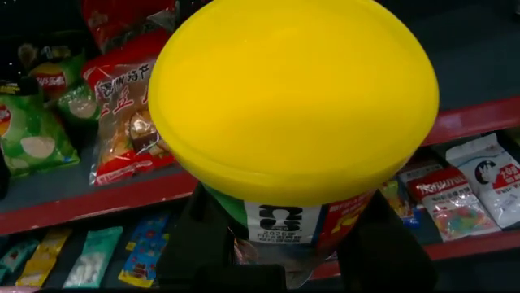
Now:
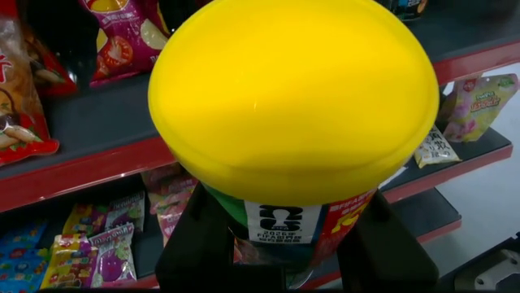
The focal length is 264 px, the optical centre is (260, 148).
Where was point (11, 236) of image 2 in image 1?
[145, 220]
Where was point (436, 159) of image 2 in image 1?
out of view
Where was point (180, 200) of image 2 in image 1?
hidden
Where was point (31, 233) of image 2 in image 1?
[157, 219]
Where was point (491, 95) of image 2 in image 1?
out of view
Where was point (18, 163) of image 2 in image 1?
[162, 168]
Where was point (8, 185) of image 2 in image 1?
[156, 184]
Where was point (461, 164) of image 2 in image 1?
out of view
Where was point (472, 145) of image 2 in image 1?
out of view
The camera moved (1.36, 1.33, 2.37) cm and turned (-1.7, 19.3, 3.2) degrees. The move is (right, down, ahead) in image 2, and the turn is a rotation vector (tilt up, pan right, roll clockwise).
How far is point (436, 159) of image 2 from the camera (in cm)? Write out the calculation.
Same point in image 1: out of view, so can't triangulate
Depth by eye ~ 76.6 cm
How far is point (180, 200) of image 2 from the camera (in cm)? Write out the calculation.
Same point in image 1: hidden, so can't triangulate
Depth by eye ~ 69.6 cm
